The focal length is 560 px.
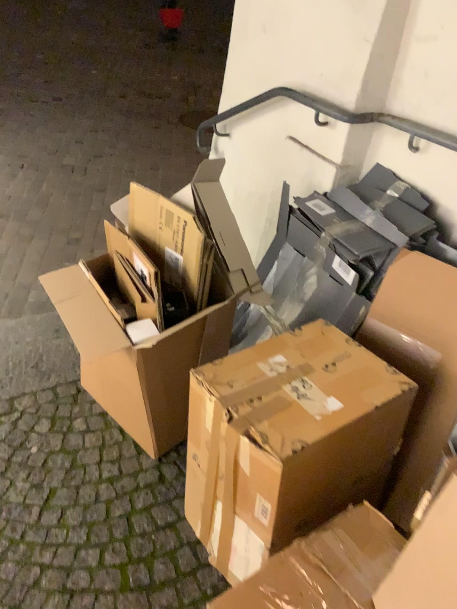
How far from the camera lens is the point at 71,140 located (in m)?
4.96

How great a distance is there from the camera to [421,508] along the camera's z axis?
2.94ft

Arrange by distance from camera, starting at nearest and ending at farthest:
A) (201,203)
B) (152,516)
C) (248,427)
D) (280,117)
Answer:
(248,427) → (152,516) → (201,203) → (280,117)

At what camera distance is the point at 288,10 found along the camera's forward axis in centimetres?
203

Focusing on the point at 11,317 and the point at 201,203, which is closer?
the point at 201,203

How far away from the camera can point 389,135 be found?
5.97ft

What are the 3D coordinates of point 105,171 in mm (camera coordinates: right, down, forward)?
(-1002, -1080, 4529)

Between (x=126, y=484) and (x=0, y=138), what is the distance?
13.6 ft

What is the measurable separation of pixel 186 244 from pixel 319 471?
690 millimetres

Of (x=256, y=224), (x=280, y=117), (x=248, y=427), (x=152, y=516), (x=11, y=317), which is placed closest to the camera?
(x=248, y=427)

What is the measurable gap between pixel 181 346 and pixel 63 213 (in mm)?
2723

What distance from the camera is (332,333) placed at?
1444mm

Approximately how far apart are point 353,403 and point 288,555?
33 cm

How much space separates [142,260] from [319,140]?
0.80 m

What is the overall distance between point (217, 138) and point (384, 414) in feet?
5.56

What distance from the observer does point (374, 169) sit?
1851mm

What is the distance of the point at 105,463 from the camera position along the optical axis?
5.42ft

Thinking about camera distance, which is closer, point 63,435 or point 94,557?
point 94,557

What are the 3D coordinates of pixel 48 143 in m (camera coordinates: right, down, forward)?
(-1.58, -1.41, 4.85)

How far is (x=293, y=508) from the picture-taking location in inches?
43.6

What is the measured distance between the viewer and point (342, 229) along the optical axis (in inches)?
66.5

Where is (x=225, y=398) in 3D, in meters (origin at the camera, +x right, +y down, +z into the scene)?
(-0.01, 0.20, 1.18)

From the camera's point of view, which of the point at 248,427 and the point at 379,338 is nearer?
the point at 248,427
